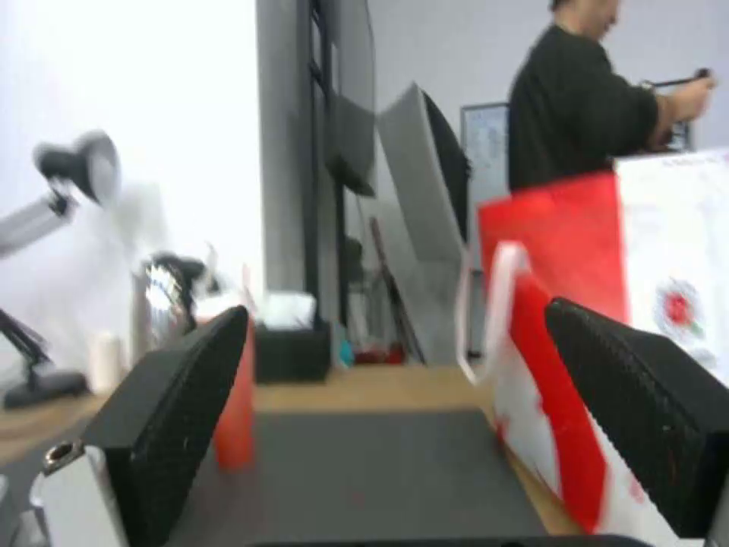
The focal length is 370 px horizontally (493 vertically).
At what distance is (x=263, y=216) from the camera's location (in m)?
0.971

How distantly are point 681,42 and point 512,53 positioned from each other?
121.7 centimetres

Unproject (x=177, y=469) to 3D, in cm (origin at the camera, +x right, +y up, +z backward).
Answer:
(-4.3, -3.3, -8.3)

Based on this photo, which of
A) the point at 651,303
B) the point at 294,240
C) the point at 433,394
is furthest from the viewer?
the point at 294,240

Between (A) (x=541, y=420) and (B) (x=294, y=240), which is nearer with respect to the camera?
(A) (x=541, y=420)

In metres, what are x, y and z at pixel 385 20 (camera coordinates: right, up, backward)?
(0.161, 1.600, -3.057)

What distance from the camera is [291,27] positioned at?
1.153 metres

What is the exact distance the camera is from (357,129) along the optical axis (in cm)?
121.0

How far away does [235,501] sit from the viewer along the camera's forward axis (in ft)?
1.570

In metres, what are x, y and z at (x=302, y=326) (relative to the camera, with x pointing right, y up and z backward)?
(-0.156, -0.092, -0.906)

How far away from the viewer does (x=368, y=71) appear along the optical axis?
150.2cm

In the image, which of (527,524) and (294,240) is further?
(294,240)

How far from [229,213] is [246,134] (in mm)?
161

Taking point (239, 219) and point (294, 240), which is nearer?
point (239, 219)

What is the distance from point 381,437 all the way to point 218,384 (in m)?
0.555

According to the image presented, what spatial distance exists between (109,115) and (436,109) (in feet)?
4.477

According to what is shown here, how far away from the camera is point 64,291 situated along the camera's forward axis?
3.405ft

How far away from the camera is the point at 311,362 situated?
86.6 cm

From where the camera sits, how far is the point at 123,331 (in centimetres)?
103.1

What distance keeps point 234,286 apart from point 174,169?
284mm

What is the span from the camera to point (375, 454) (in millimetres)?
572

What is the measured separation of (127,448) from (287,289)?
1062 mm

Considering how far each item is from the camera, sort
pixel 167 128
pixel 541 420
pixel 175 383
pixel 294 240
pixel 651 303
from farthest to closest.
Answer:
pixel 294 240
pixel 167 128
pixel 541 420
pixel 651 303
pixel 175 383
